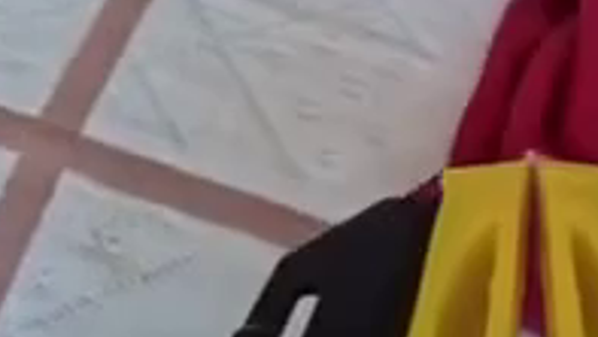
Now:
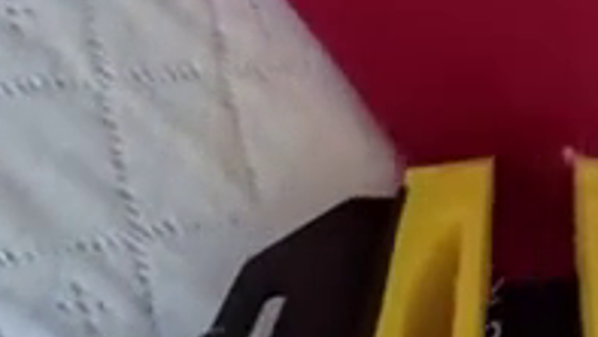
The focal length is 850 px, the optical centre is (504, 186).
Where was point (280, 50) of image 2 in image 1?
out of view
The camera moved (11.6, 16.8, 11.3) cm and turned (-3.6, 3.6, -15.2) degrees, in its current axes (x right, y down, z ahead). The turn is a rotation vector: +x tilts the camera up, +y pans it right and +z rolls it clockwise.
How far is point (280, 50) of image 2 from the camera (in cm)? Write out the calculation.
Same point in image 1: out of view, so can't triangulate
Depth ≈ 18.1 cm
